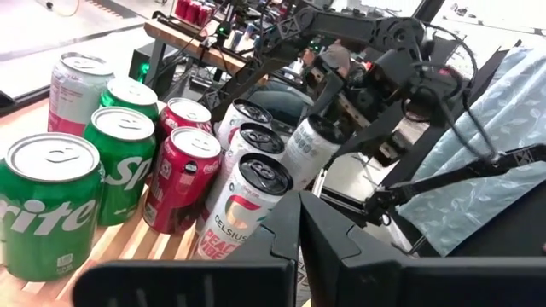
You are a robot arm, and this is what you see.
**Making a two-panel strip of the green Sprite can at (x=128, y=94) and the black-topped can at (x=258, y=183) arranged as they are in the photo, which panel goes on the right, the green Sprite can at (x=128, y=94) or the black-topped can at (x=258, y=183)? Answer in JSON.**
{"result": "the black-topped can"}

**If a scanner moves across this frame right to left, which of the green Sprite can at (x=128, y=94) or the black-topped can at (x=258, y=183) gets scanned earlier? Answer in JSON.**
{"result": "the black-topped can"}

